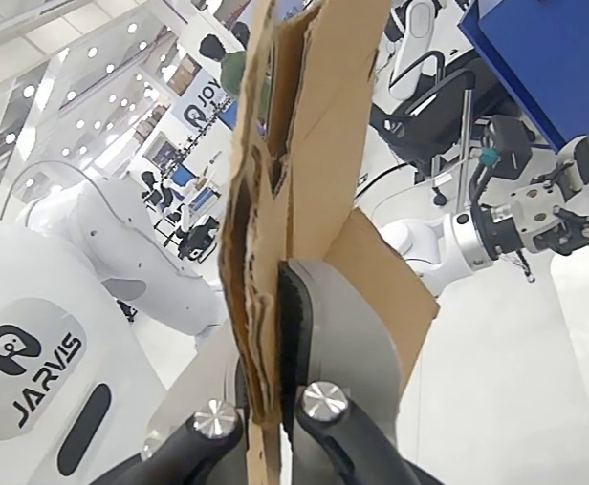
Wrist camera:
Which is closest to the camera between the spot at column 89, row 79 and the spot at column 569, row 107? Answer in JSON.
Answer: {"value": "spot at column 569, row 107"}
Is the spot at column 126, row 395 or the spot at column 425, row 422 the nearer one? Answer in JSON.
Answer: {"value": "spot at column 126, row 395"}
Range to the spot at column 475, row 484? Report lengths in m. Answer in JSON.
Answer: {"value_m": 1.30}
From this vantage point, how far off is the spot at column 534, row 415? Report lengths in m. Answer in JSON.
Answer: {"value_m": 1.34}
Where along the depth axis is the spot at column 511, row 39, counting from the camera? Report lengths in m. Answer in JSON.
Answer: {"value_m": 1.25}
